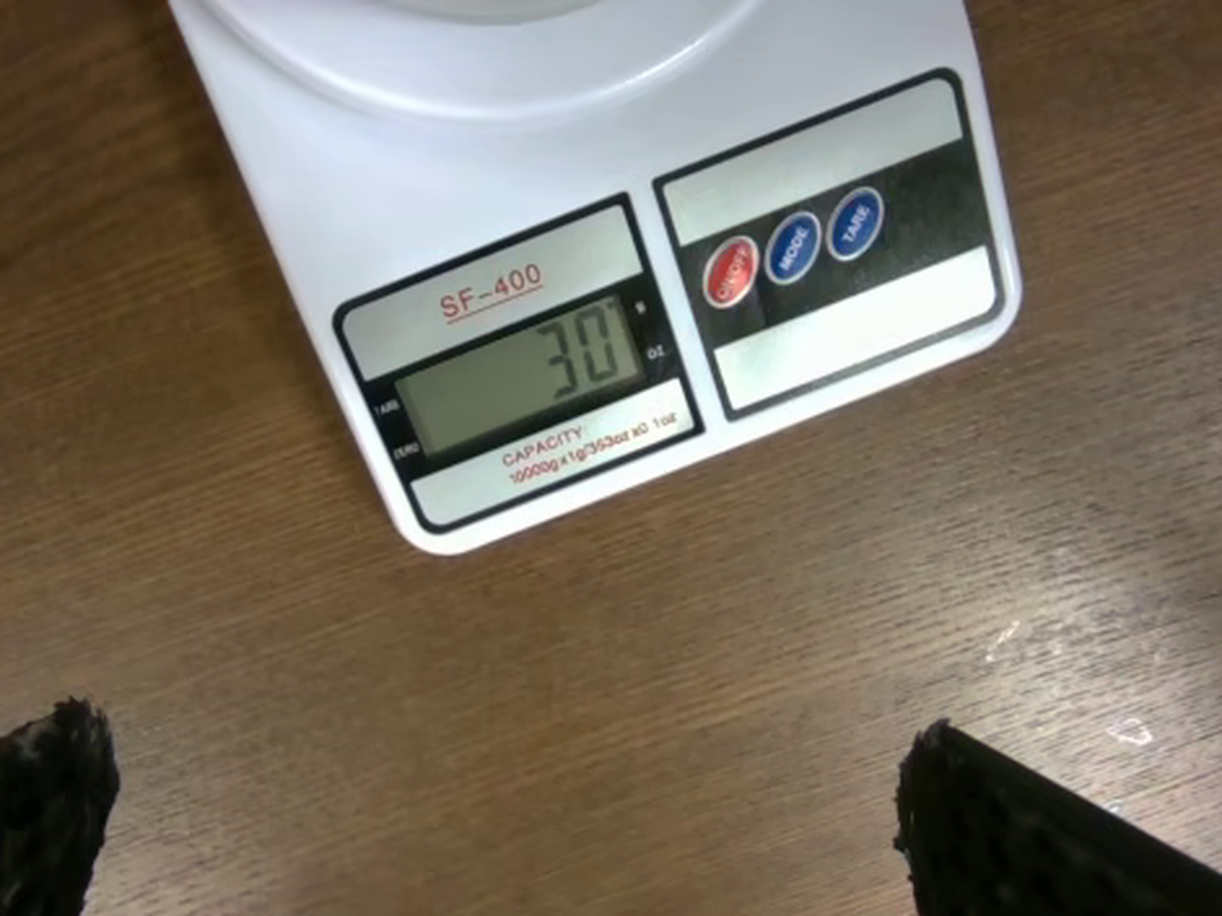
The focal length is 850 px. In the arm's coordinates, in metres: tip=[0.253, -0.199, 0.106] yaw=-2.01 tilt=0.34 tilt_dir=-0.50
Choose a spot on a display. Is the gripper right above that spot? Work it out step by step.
Display: pixel (564, 359)
Going straight down, the gripper lands at: (508, 550)
Error right in the picture ≈ 0.011 m
Error up in the picture ≈ 0.047 m
Picture right, in the arm's axes = (cos(yaw), sin(yaw)) = (cos(-2.01), sin(-2.01)) = (-0.425, -0.905)
Picture up, in the arm's axes = (-sin(yaw), cos(yaw)) = (0.905, -0.425)
Move = error right × picture right + error up × picture up = 0.011 × (-0.425, -0.905) + 0.047 × (0.905, -0.425) = (0.038, -0.030) m
New position = tip + move = (0.253, -0.199) + (0.038, -0.030) = (0.291, -0.229) m
Length of the move = √(0.038² + (-0.030)²) = 0.048 m
Lined up (within 0.02 m)? 0.048 ≥ 0.02, so no
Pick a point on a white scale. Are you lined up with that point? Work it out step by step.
White scale: pixel (634, 208)
Going straight down, the gripper lands at: (508, 550)
Error right in the picture ≈ 0.026 m
Error up in the picture ≈ 0.079 m
Picture right, in the arm's axes = (cos(yaw), sin(yaw)) = (cos(-2.01), sin(-2.01)) = (-0.425, -0.905)
Picture up, in the arm's axes = (-sin(yaw), cos(yaw)) = (0.905, -0.425)
Move = error right × picture right + error up × picture up = 0.026 × (-0.425, -0.905) + 0.079 × (0.905, -0.425) = (0.060, -0.057) m
New position = tip + move = (0.253, -0.199) + (0.060, -0.057) = (0.313, -0.256) m
Length of the move = √(0.060² + (-0.057)²) = 0.083 m
Lined up (within 0.02 m)? 0.083 ≥ 0.02, so no
